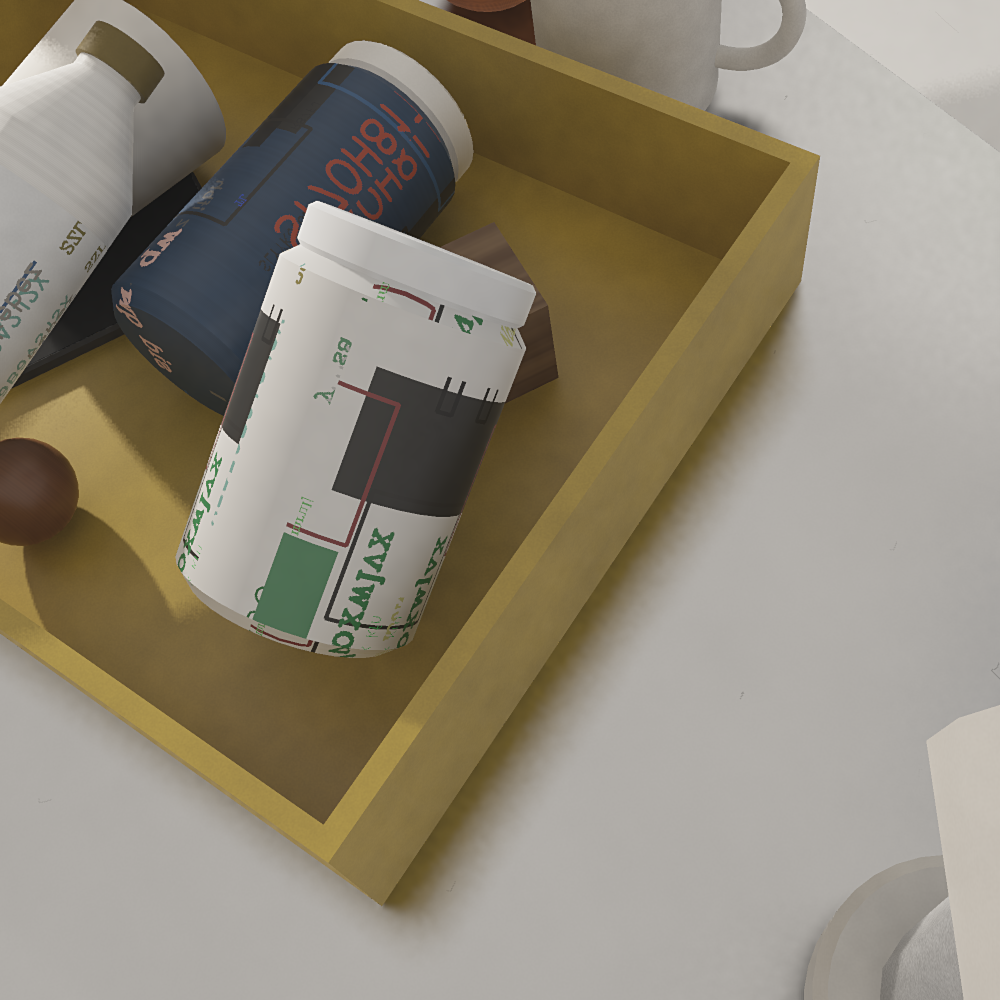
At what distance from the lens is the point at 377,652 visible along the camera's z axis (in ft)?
1.329

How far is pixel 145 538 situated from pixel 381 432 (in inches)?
6.50

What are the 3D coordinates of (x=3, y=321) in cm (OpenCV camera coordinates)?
(-17.5, -6.3, 43.5)

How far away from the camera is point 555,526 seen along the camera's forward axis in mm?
395

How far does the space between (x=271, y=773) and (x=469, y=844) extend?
0.077 meters

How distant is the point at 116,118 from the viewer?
1.484ft

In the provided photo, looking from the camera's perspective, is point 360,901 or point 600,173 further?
point 600,173

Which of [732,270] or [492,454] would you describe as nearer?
[732,270]

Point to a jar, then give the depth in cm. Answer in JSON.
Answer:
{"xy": [255, 206], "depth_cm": 46.5}

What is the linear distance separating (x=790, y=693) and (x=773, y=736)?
0.056 feet

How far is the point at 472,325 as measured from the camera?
37.7 centimetres

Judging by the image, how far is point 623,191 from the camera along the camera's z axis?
1.723ft

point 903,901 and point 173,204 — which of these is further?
point 173,204

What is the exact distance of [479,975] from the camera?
16.02 inches

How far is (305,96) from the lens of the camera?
0.491m

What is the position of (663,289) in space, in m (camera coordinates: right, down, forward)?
(0.069, -0.089, 0.520)

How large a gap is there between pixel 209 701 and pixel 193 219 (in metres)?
0.182

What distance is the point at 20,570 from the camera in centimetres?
49.6
